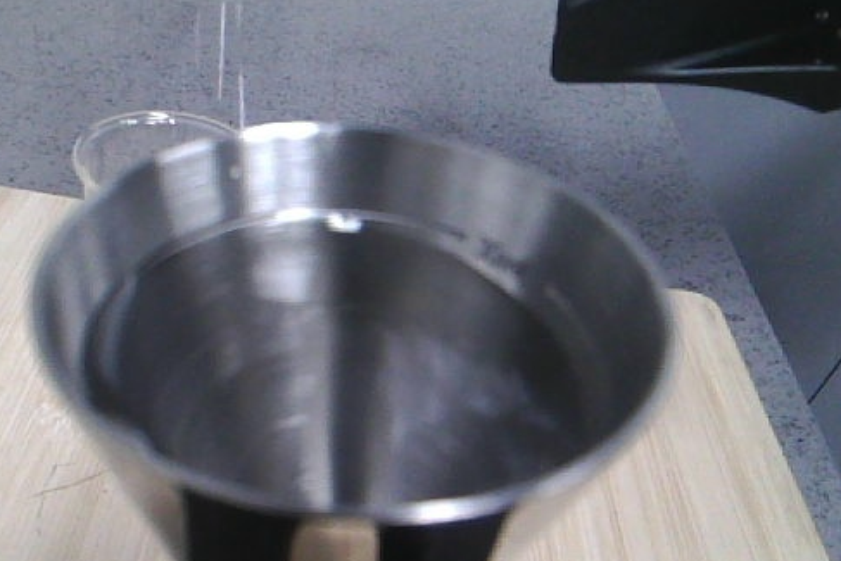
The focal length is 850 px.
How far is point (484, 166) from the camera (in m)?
0.088
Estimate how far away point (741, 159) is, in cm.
79.3
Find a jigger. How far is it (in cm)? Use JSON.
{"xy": [347, 352], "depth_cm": 10.1}
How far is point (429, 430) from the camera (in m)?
0.103
